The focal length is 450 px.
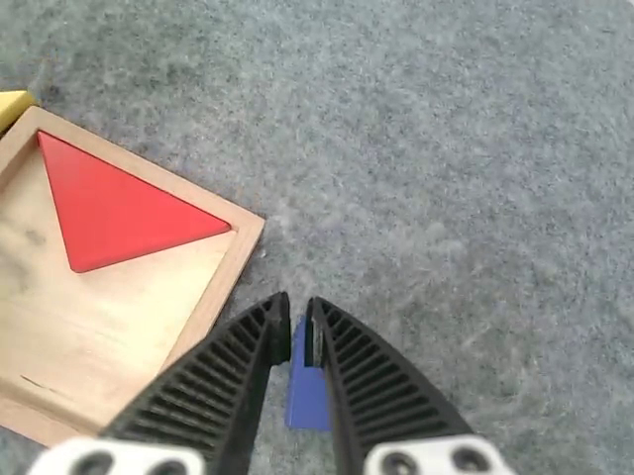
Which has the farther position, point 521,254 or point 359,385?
point 521,254

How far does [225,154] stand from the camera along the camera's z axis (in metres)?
0.22

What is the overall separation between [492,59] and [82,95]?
23.0cm

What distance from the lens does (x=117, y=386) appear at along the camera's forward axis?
0.615 feet

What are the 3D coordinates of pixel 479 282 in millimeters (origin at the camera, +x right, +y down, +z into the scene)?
(84, 25, 228)

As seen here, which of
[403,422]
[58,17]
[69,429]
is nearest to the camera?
[403,422]

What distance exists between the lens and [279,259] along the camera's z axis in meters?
0.21

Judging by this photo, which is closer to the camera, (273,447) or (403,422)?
(403,422)

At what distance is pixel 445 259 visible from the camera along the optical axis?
22.8cm

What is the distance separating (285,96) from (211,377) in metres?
0.18

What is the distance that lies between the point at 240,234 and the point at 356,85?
109mm

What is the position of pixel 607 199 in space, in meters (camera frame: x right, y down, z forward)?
(0.167, -0.019, 0.257)

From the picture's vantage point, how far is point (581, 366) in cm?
22.3

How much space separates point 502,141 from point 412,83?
6.1cm

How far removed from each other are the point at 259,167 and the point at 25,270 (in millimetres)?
112

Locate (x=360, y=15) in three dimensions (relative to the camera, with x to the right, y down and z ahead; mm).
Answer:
(27, -128, 265)

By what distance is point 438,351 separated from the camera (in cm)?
21.4

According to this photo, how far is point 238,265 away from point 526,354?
0.477ft

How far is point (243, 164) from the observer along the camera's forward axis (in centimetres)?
22.4

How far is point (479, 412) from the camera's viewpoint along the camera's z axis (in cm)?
20.9

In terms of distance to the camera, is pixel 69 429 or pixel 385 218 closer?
pixel 69 429

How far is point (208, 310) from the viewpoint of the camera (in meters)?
0.20

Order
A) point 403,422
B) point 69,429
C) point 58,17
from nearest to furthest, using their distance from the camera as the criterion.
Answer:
point 403,422 → point 69,429 → point 58,17
